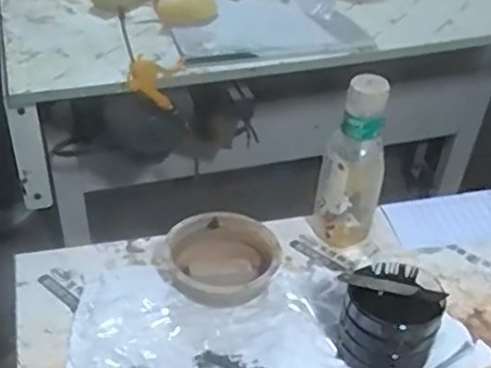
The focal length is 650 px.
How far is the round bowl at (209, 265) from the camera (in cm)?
73.1
